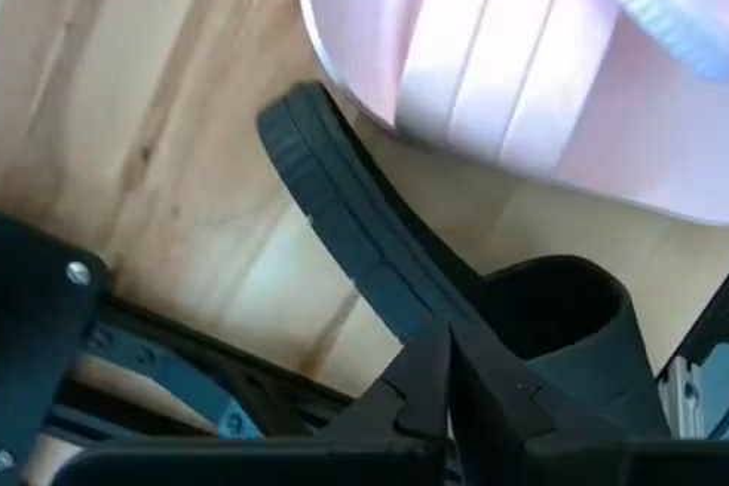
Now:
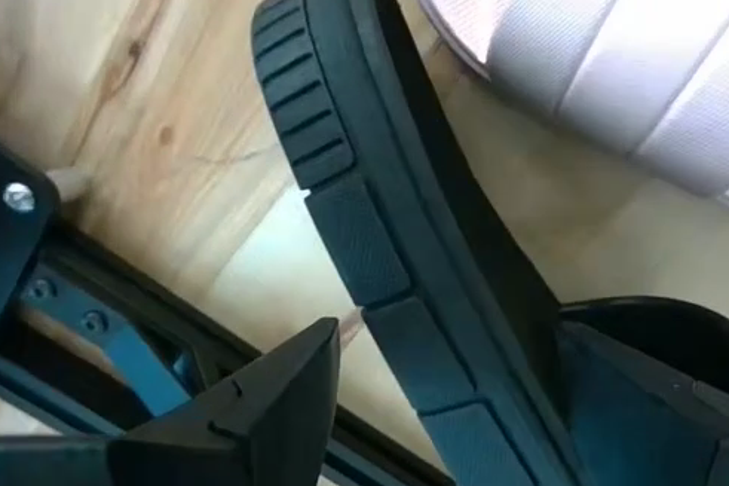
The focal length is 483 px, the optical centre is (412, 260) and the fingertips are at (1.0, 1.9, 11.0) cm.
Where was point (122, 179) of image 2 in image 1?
[145, 249]
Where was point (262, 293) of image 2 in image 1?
[264, 313]
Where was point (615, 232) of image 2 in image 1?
[507, 220]
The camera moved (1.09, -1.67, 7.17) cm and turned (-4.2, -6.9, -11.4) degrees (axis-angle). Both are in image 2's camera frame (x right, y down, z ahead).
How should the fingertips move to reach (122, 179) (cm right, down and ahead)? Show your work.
Same point in image 1: (145, 249)
Lens distortion: small
Without the rotation = (145, 249) rotated by (4.2, 6.9, 11.4) degrees = (225, 171)
Disparity in x = 225 - 122 = 103 px
Pixels from centre = 225 - 412 = -187 px
Depth = (focal length * move right - pixels from centre * move ahead) / disparity = (483 * 1.09 - (-187) * 7.17) / 103 = (526.47 - (-1340.79)) / 103 = 1867.26 / 103 = 18.1 cm
Right of the camera = (x - centre x) * depth / focal length = (122 - 412) * 18.1 / 483 = -10.9 cm
Down from the camera = (y - centre y) * depth / focal length = (179 - 260) * 18.1 / 483 = -3.0 cm
Offset = (right, down, depth) - fingertips = (-10.9, -3.0, 18.1) - (1.0, 1.9, 11.0) = (-11.9, -4.9, 7.1) cm
Is that point where the fingertips would close? no
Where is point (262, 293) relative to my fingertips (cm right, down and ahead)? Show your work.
Same point in image 1: (264, 313)
Lens distortion: small
Without the rotation = (264, 313) rotated by (4.2, 6.9, 11.4) degrees = (322, 253)
Disparity in x = 322 - 262 = 60 px
Pixels from centre = 322 - 412 = -90 px
Depth = (focal length * move right - pixels from centre * move ahead) / disparity = (483 * 1.09 - (-90) * 7.17) / 60 = (526.47 - (-645.3)) / 60 = 1171.77 / 60 = 19.5 cm
Right of the camera = (x - centre x) * depth / focal length = (262 - 412) * 19.5 / 483 = -6.1 cm
Down from the camera = (y - centre y) * depth / focal length = (293 - 260) * 19.5 / 483 = 1.3 cm
Offset = (right, down, depth) - fingertips = (-6.1, 1.3, 19.5) - (1.0, 1.9, 11.0) = (-7.1, -0.6, 8.5) cm
Is that point where the fingertips would close? no
